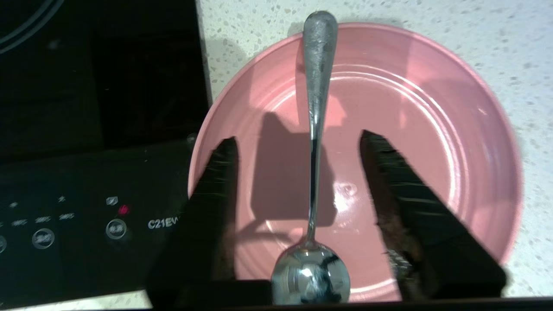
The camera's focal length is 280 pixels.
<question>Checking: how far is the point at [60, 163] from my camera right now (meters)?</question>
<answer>0.179</answer>
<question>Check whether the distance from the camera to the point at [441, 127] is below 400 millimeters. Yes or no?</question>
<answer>Yes.</answer>
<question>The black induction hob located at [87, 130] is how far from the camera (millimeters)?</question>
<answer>180</answer>
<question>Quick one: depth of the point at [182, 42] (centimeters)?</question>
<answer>18.2</answer>
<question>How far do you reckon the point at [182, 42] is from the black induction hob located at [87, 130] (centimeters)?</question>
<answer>8.4</answer>
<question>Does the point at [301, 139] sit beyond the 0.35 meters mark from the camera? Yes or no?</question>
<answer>No.</answer>
